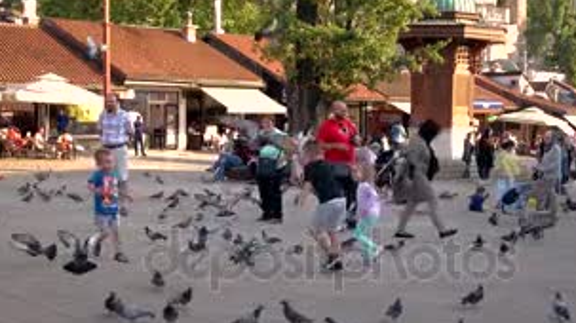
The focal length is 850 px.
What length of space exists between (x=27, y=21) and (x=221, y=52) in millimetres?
8686

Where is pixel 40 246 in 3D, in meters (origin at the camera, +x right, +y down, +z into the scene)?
(-2.63, 0.90, 9.26)

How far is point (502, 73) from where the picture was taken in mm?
51534

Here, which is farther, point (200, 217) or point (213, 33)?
point (213, 33)

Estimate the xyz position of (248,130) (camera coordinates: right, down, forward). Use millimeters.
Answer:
(-1383, -1101, 29824)

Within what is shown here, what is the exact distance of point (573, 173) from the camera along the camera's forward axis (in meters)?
27.2

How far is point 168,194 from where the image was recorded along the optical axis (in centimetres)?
1693

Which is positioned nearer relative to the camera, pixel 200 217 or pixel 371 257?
pixel 371 257

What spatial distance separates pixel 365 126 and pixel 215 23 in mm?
9318

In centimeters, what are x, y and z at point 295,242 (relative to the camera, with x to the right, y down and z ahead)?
(10, 101, 1077)

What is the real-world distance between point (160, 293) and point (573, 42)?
59.8 meters

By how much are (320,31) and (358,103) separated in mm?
22576

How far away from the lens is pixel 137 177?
69.8 feet

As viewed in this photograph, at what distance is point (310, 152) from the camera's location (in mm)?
9523

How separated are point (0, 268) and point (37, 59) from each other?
25704 mm

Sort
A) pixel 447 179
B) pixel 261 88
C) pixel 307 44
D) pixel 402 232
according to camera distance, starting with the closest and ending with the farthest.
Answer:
pixel 402 232 → pixel 307 44 → pixel 447 179 → pixel 261 88

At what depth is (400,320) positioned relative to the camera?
6552 millimetres

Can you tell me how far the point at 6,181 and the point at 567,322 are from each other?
15638 mm

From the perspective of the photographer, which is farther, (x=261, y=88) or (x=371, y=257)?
(x=261, y=88)

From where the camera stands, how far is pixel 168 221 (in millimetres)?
12669

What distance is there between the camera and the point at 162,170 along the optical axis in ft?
80.0

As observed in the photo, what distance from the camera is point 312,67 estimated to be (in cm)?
1937

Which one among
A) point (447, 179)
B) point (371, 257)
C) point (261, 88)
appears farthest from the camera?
point (261, 88)
